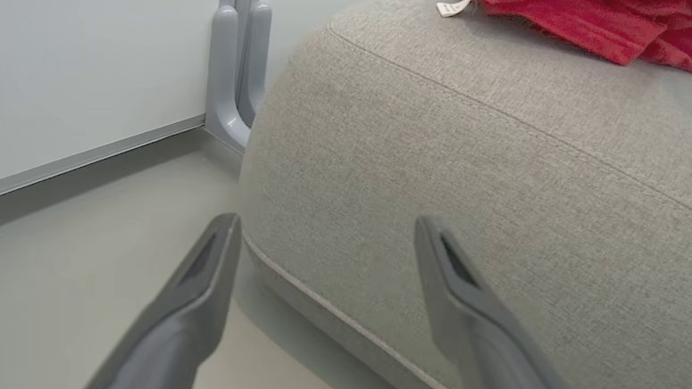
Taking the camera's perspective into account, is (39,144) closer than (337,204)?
No

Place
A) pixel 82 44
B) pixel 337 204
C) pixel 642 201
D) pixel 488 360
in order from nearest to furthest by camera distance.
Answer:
pixel 488 360 < pixel 642 201 < pixel 337 204 < pixel 82 44

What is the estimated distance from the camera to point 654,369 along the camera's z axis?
262 mm

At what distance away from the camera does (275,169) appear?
36.5 centimetres

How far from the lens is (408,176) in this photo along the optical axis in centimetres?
30.1

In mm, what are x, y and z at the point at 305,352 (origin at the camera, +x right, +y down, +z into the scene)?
(-43, 173, 470)

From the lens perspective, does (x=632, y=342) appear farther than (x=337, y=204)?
No

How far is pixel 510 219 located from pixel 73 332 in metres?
0.409

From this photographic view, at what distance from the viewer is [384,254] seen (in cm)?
33.0

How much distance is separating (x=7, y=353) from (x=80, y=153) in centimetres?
23.5

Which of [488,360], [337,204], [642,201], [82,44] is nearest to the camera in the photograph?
[488,360]

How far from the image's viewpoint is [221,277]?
0.284 ft

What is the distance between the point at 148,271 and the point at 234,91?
11.53 inches

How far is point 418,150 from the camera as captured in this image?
29.7 centimetres

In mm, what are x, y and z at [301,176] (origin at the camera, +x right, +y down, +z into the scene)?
(-35, -15, 348)

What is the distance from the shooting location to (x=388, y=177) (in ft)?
1.008

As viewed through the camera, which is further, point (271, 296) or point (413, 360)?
point (271, 296)

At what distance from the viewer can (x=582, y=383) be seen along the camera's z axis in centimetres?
28.6

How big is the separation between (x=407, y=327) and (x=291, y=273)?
115mm

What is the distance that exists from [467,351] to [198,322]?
48 mm

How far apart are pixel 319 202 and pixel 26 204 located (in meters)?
0.404

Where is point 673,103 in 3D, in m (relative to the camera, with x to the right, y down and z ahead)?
(0.225, -0.062, 0.309)

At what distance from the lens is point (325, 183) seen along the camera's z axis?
1.103ft
